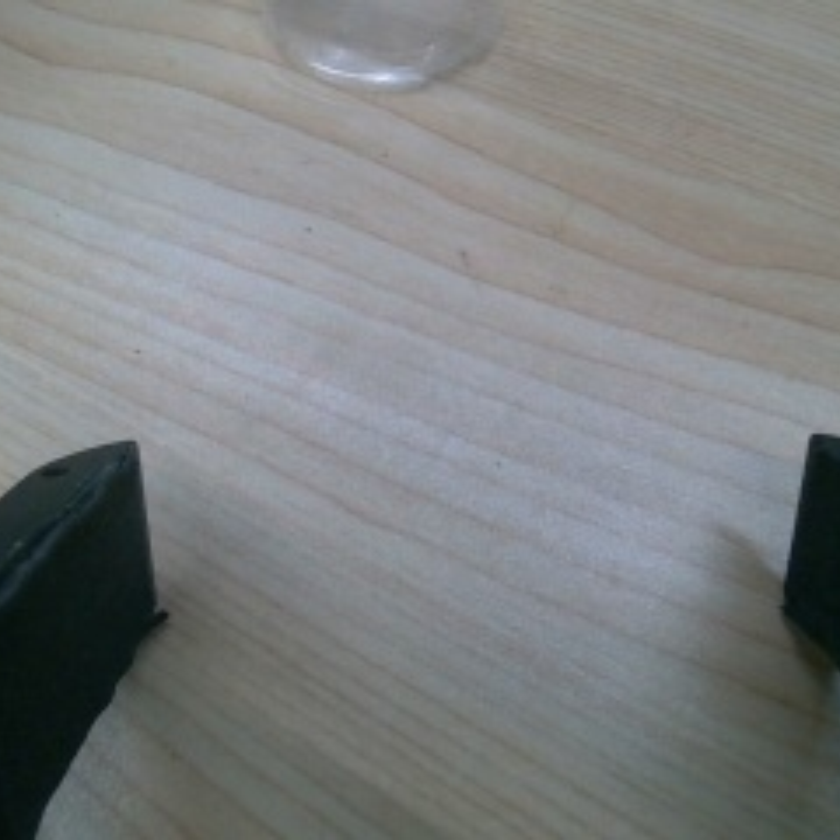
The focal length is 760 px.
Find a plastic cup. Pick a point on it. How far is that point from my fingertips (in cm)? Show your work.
Where the fingertips would meet: pixel (465, 464), depth ≈ 11.2 cm
Plastic cup: pixel (376, 43), depth ≈ 14.9 cm
Ahead = object depth − fingertip depth = 14.9 − 11.2 = 3.7 cm
Right of the fingertips ≈ -1.4 cm
Down from the fingertips ≈ -8.1 cm
Straight-line distance = √(ahead² + right² + down²) = √(3.7² + (-1.4)² + (-8.1)²) = 9.0 cm
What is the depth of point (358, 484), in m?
0.11
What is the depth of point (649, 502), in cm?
10.6
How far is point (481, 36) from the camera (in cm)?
15.1
